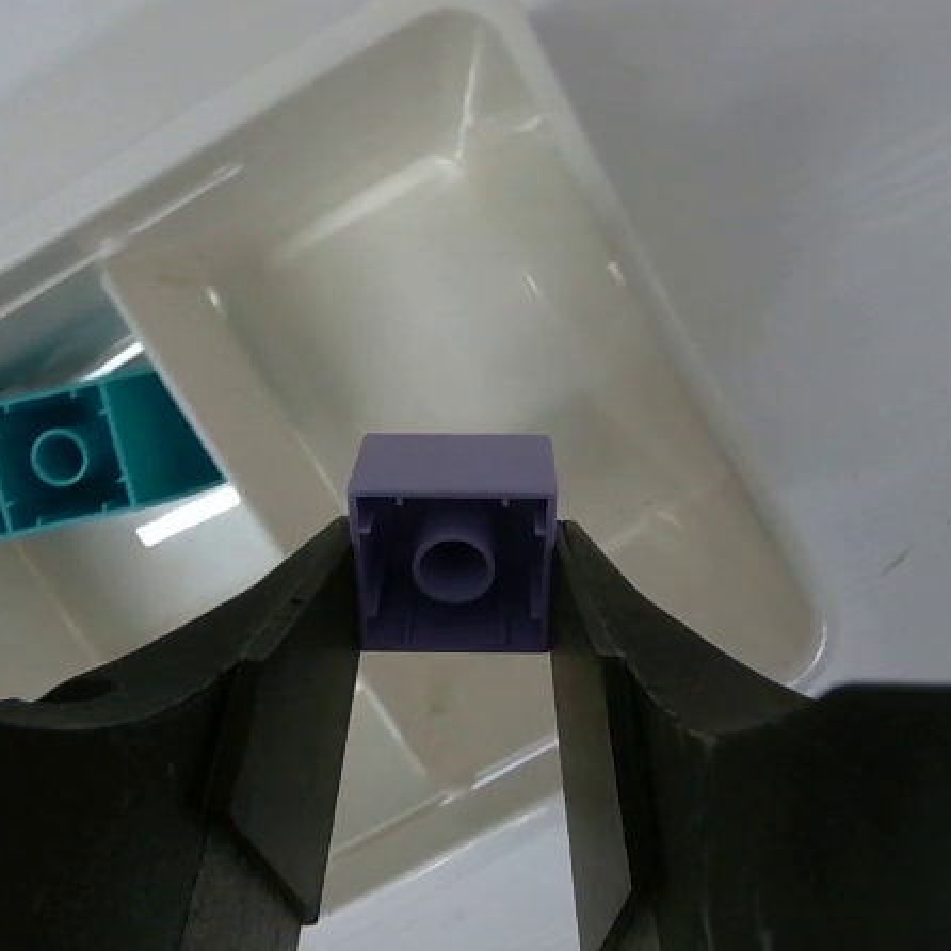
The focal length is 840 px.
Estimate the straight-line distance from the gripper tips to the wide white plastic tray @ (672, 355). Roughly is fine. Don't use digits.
Two inches

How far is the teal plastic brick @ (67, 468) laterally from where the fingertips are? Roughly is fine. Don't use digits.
Left by four inches

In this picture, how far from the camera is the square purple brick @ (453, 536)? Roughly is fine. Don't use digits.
Five inches

